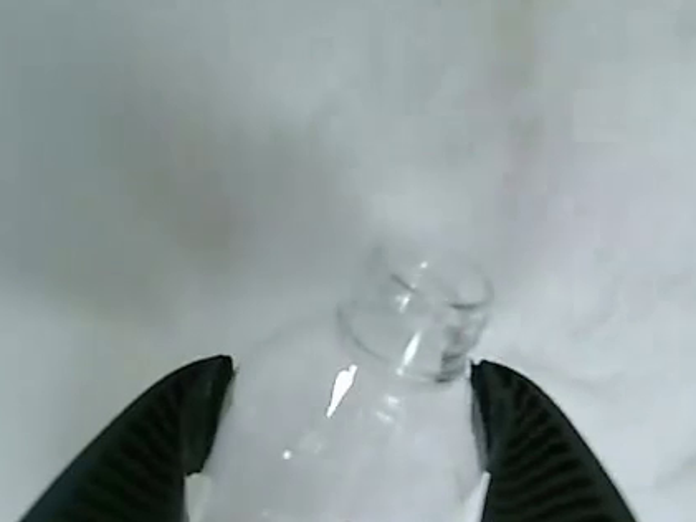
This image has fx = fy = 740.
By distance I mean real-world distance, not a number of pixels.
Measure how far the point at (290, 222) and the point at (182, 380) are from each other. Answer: about 33 mm
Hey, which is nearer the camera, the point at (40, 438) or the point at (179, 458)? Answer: the point at (179, 458)
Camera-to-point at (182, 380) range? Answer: about 119 mm
